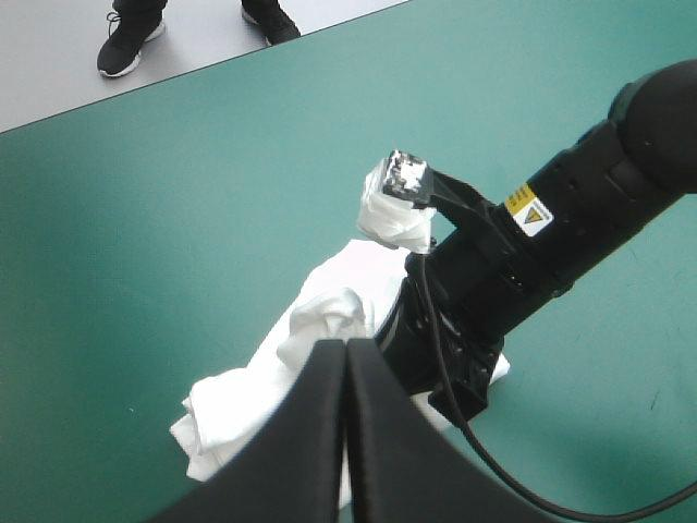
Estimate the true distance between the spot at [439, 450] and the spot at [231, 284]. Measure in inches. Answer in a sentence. The real-world distance between the spot at [439, 450] and the spot at [231, 284] is approximately 17.2 inches.
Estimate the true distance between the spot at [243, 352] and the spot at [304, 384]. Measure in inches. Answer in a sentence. The real-world distance between the spot at [243, 352] and the spot at [304, 384] is approximately 15.3 inches.
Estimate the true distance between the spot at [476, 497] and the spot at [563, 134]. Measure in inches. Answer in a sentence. The real-world distance between the spot at [476, 497] and the spot at [563, 134] is approximately 23.8 inches.
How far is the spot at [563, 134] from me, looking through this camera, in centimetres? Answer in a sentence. Along the camera's viewing axis, the spot at [563, 134] is 60.3 centimetres out.
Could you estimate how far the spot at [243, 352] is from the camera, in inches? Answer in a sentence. The camera is separated from the spot at [243, 352] by 18.4 inches.
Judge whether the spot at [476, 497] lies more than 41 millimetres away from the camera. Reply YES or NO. YES.
